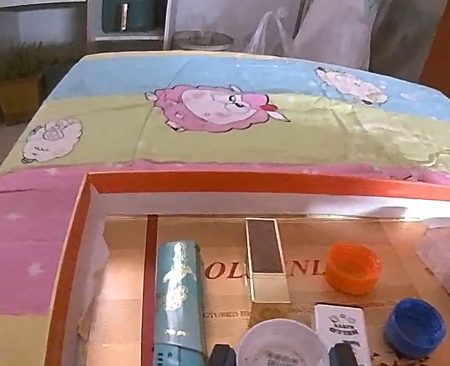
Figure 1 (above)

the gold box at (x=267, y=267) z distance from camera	17.6 cm.
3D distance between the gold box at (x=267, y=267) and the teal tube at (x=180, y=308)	4.6 cm.
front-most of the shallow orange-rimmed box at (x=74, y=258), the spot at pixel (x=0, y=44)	The shallow orange-rimmed box at (x=74, y=258).
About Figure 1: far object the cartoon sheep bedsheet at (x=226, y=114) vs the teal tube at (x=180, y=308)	The cartoon sheep bedsheet.
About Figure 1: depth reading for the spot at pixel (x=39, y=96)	153.7 cm.
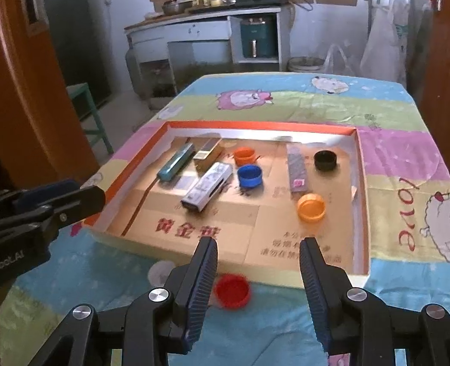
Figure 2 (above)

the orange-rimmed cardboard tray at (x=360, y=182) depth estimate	26.6 cm.
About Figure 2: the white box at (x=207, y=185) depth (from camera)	31.0 cm.
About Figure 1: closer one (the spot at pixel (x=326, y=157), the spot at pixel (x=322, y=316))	The spot at pixel (x=322, y=316).
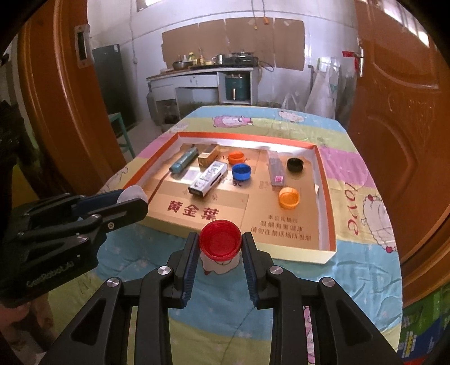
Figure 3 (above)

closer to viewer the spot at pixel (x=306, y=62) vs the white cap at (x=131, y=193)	The white cap at (x=131, y=193).
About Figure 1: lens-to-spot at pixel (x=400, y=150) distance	33.4 cm.
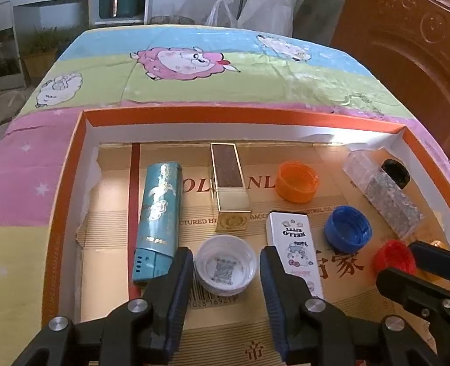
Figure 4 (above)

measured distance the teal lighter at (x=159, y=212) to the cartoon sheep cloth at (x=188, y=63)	23.1 cm.
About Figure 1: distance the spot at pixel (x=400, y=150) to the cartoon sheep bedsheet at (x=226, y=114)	16.6 cm.
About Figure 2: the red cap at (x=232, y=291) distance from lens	21.7 cm.
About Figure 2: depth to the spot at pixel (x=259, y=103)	50.2 cm.
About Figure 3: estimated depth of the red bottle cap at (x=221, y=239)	12.4 cm.
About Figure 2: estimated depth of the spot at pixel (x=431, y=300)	16.8 cm.
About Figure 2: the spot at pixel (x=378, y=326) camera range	5.8 cm.
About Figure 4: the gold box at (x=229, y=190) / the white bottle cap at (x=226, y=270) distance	4.5 cm.
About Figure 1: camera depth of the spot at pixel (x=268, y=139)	31.8 cm.
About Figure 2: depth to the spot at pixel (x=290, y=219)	27.1 cm.
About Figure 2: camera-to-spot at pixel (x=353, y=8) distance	149.4 cm.
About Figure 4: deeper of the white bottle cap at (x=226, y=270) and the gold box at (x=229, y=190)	The gold box.
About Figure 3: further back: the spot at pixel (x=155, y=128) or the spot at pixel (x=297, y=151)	The spot at pixel (x=155, y=128).
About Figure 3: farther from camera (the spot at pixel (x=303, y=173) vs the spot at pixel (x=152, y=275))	The spot at pixel (x=303, y=173).
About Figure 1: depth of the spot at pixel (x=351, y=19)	120.7 cm.
